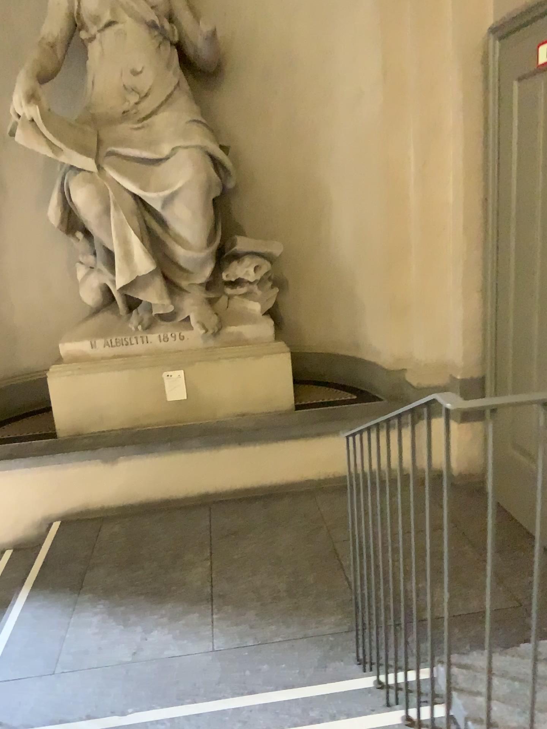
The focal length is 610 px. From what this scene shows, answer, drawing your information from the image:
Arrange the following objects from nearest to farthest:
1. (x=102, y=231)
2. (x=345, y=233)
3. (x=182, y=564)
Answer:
1. (x=182, y=564)
2. (x=102, y=231)
3. (x=345, y=233)

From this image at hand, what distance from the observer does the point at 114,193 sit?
3707 millimetres

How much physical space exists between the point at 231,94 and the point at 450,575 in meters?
3.91

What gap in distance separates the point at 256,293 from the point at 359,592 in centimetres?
237

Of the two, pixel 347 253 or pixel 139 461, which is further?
pixel 347 253

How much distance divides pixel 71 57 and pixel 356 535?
3587mm

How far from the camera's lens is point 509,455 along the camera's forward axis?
11.3 feet

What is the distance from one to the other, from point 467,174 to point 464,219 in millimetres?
267

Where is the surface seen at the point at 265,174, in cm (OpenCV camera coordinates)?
(-8, -152, 489)

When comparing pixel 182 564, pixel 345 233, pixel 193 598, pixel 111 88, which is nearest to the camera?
pixel 193 598

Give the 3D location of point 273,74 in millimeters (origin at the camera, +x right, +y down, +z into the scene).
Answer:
(-8, -2162, 4555)

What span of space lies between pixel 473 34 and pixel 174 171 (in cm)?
191

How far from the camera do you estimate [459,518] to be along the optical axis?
363cm

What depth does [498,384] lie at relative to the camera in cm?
352

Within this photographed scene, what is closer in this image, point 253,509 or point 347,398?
point 253,509

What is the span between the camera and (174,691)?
8.07 ft

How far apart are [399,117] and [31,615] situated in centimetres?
355

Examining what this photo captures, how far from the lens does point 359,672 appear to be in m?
2.34

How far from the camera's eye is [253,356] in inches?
163

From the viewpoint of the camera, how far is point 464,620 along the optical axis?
2.74 m

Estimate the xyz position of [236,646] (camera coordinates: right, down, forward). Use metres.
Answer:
(-0.17, 1.27, 2.70)

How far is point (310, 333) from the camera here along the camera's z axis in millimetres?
4996
